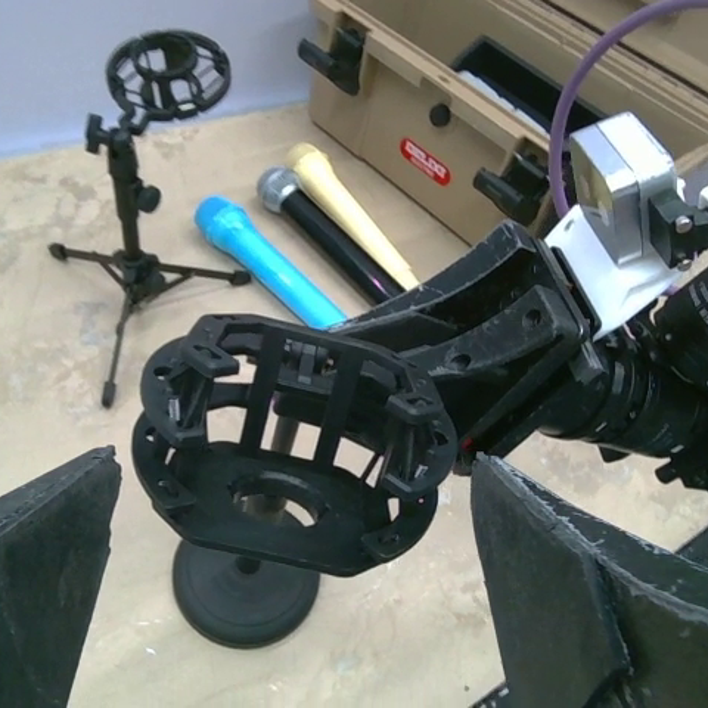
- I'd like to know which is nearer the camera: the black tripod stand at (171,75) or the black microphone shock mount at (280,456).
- the black microphone shock mount
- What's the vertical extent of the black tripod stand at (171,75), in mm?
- 217 mm
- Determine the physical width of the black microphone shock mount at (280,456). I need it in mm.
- 95 mm
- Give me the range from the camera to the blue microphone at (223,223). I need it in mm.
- 647 mm
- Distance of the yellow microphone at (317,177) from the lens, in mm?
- 717 mm
